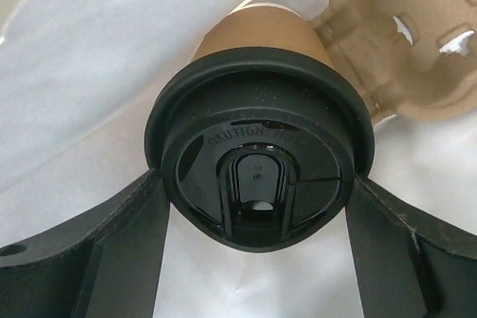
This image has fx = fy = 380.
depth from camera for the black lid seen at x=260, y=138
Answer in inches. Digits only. 5.1
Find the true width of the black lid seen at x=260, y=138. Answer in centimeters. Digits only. 8.0
